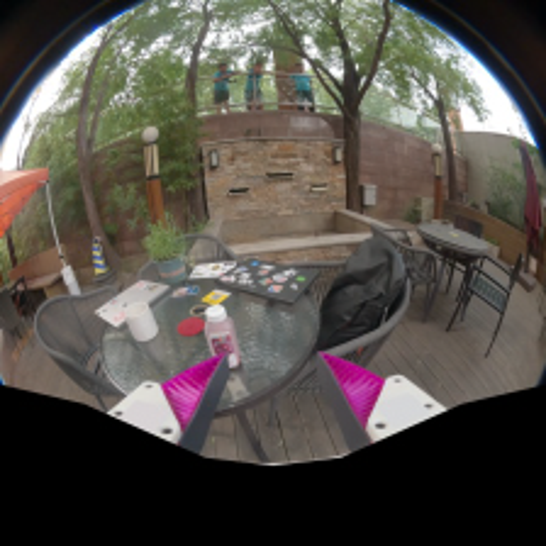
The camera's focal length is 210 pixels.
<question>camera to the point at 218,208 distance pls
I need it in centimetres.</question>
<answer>335.6 cm</answer>
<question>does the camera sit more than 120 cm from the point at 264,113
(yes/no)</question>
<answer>Yes</answer>
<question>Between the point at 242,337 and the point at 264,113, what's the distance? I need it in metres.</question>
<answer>3.655 m</answer>
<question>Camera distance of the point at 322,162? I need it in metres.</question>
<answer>3.338 m</answer>
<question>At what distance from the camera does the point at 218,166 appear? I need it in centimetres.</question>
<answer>306.3 cm</answer>
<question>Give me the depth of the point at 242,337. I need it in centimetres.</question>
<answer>54.8 cm</answer>
